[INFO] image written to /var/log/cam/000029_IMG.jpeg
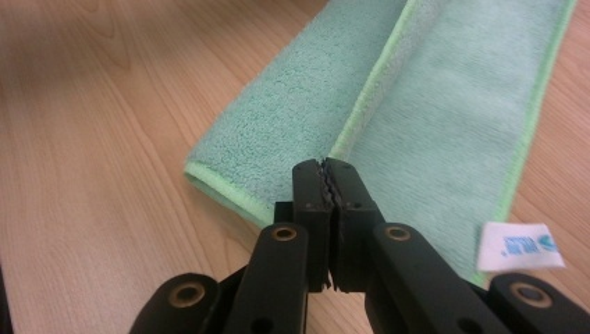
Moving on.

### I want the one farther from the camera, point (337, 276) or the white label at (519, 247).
the white label at (519, 247)

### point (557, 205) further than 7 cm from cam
yes

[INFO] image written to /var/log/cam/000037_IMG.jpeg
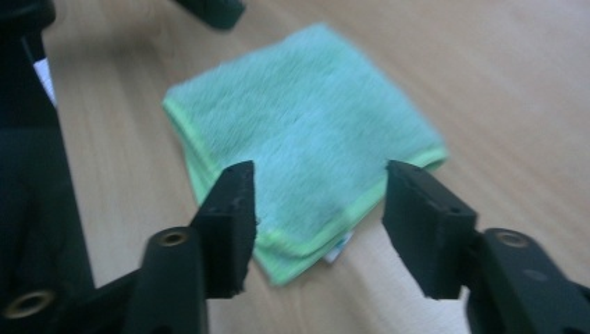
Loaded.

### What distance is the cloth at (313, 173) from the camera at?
17.3 cm

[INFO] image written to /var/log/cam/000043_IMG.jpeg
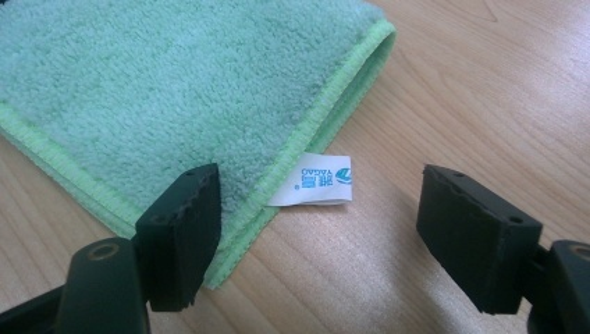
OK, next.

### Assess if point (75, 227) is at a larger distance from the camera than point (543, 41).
no

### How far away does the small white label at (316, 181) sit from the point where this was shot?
10.9 cm

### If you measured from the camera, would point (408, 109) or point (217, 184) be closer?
point (217, 184)

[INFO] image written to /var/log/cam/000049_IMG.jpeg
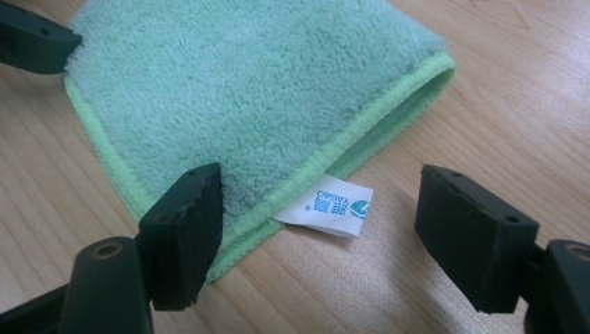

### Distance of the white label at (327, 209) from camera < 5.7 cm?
no

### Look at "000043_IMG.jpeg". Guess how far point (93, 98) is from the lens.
10.3 cm

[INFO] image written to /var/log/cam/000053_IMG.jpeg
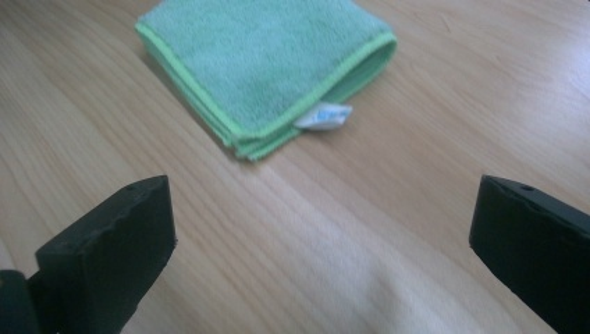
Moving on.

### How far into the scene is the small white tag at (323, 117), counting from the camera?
17.4 cm

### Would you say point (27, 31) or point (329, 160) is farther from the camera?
point (27, 31)

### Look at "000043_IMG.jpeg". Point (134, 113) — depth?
10.1 cm

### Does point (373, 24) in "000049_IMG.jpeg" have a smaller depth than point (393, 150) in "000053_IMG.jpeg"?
yes

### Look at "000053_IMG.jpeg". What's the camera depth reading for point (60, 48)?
21.7 cm

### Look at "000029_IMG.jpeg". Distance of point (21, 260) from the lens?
14.8 cm

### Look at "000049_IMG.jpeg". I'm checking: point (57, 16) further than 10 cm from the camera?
yes

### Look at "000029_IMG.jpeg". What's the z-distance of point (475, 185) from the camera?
15.5 cm

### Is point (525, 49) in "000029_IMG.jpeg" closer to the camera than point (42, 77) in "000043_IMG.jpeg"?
no

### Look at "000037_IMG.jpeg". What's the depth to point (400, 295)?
14.4 cm

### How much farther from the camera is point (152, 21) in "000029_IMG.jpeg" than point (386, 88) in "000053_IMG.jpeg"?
3.3 cm

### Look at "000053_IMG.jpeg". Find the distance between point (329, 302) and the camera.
13.5 cm

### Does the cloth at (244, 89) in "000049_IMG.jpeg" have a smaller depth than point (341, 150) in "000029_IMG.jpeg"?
yes

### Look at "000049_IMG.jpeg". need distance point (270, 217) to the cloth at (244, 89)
4.9 cm

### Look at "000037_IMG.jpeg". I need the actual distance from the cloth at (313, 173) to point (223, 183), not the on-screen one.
9.3 cm

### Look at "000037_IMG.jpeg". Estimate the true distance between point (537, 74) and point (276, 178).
18.6 cm

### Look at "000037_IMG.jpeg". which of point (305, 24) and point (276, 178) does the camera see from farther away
point (305, 24)

